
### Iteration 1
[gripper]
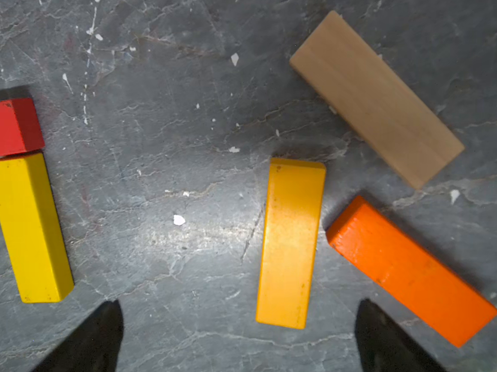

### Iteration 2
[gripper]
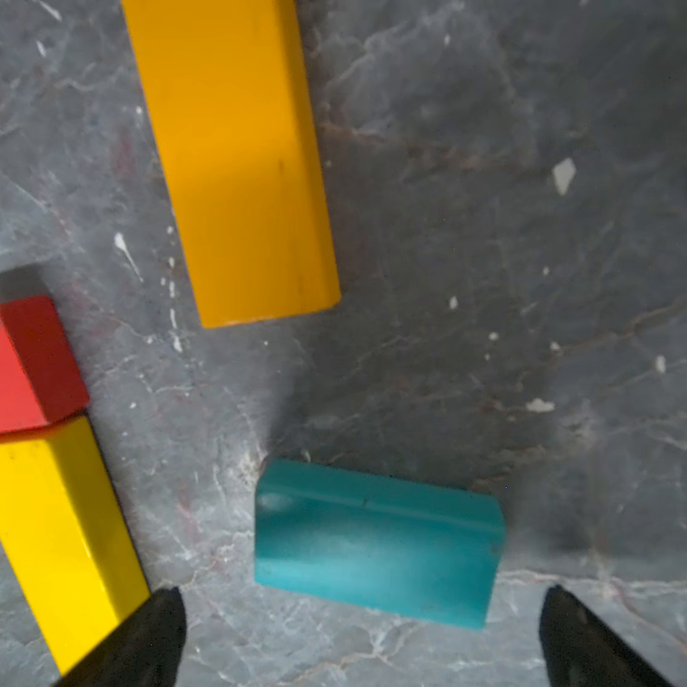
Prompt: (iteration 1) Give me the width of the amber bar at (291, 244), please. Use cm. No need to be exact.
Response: 3cm

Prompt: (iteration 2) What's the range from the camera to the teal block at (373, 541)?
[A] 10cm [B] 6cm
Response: [A]

